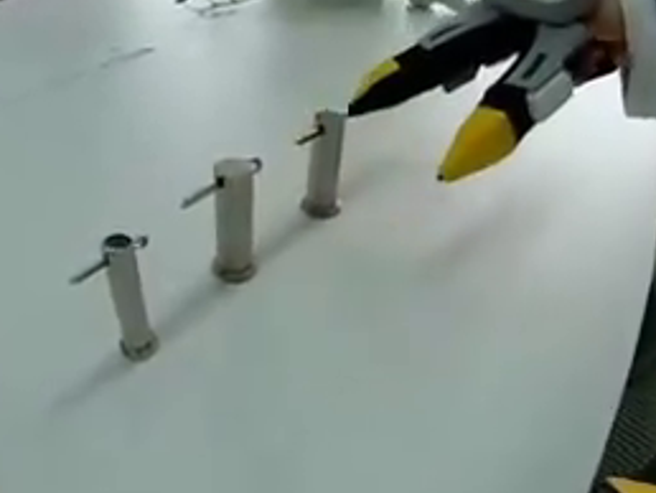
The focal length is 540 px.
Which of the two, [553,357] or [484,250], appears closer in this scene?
[553,357]

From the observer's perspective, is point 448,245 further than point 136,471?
Yes

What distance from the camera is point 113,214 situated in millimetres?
323

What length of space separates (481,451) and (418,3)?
858 millimetres

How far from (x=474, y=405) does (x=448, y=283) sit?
0.277 feet

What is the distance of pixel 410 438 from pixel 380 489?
2.8cm

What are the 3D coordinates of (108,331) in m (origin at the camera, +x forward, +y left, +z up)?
(0.247, 0.108, -0.042)

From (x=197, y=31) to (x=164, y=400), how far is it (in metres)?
0.566

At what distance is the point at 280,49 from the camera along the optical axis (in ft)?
1.996

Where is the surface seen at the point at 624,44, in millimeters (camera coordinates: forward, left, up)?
(290, -192, 129)

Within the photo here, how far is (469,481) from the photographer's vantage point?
202 millimetres

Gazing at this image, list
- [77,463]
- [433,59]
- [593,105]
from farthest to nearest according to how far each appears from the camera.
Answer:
1. [593,105]
2. [433,59]
3. [77,463]

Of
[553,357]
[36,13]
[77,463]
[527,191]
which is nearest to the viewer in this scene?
[77,463]

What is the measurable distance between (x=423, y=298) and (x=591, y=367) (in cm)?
10.1

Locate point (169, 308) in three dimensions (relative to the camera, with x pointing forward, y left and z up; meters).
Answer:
(0.264, 0.080, -0.032)

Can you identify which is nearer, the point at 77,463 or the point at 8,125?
the point at 77,463

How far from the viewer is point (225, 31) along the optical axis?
66.2 centimetres

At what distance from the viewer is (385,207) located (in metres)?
0.357

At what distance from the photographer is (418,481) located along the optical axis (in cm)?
20.2

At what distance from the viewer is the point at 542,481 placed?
8.00 inches

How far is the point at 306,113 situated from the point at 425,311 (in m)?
0.248

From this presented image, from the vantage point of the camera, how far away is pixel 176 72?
529 mm

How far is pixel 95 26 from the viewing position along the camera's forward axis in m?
0.673
